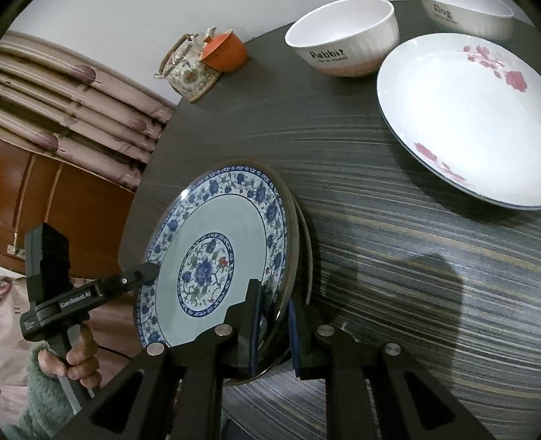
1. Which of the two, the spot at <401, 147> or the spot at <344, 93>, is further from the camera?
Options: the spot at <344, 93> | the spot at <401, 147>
the spot at <344, 93>
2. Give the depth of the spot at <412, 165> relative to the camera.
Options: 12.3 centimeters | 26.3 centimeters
12.3 centimeters
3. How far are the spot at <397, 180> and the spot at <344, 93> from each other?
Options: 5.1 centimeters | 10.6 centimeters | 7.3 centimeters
10.6 centimeters
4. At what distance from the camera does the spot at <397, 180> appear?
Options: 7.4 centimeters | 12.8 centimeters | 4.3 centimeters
12.8 centimeters
